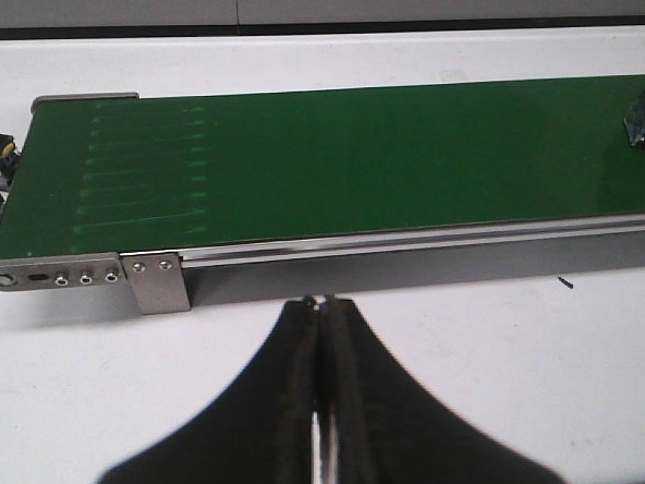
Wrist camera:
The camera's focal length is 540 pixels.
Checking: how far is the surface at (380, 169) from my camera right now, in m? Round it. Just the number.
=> 0.38
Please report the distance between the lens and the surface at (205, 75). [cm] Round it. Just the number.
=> 55
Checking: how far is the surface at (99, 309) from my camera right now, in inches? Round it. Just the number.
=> 15
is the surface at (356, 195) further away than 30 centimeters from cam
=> yes
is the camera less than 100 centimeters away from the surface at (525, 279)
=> yes
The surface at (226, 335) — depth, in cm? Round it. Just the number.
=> 38
